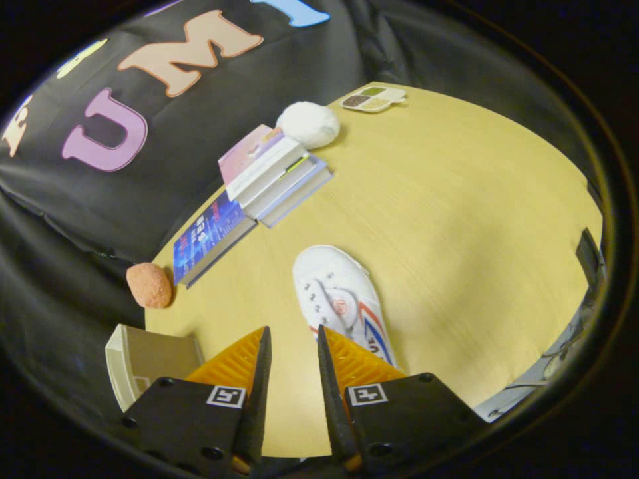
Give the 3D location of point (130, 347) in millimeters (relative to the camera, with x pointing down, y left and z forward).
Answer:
(195, 293, 201)

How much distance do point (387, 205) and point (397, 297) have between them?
0.15 m

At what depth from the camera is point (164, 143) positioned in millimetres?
476

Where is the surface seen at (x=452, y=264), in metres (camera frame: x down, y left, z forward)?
(0.030, -0.154, 0.216)

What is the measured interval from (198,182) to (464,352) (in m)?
0.82

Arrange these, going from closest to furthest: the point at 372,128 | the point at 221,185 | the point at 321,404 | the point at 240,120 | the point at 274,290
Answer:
1. the point at 321,404
2. the point at 274,290
3. the point at 372,128
4. the point at 240,120
5. the point at 221,185

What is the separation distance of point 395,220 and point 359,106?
0.39 metres

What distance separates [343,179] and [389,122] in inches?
7.73

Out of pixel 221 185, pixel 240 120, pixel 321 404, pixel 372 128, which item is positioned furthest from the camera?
pixel 221 185

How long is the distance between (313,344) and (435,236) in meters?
0.22

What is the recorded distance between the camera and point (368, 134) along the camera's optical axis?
15.58 inches

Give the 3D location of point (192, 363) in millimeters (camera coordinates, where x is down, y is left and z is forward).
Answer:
(266, 231, 291)

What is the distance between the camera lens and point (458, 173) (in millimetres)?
259

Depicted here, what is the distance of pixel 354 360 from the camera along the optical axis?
9.8 cm

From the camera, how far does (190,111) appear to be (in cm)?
44.6

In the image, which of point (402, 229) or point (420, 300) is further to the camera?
point (402, 229)

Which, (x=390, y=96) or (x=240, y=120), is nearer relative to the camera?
(x=390, y=96)

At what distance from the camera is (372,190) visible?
0.32m

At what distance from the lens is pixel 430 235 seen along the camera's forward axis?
0.25 meters

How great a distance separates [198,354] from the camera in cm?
32.2

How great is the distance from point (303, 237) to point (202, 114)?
0.54 metres

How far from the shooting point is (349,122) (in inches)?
17.77

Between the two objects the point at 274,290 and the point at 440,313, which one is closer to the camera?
the point at 440,313
